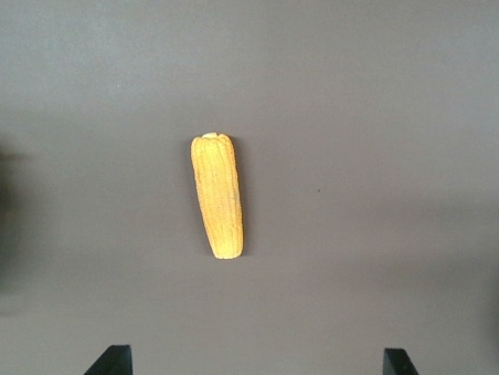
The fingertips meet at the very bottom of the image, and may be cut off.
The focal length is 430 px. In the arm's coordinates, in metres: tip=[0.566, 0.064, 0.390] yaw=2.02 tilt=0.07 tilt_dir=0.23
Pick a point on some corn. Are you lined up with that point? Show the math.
Corn: pixel (212, 150)
Going straight down, the gripper lands at: (282, 193)
Error right in the picture: about -0.079 m
Error up in the picture: about 0.058 m
Picture right, in the arm's axes = (cos(yaw), sin(yaw)) = (cos(2.02), sin(2.02)) = (-0.434, 0.901)
Picture up, in the arm's axes = (-sin(yaw), cos(yaw)) = (-0.901, -0.434)
Move = error right * picture right + error up * picture up = -0.079 * (-0.434, 0.901) + 0.058 * (-0.901, -0.434) = (-0.018, -0.096) m
Target = tip + move = (0.566, 0.064) + (-0.018, -0.096) = (0.548, -0.032) m
Distance to move = sqrt((-0.018)^2 + (-0.096)^2) = 0.098 m
Lined up (within 0.02 m)? 0.098 >= 0.02, so no
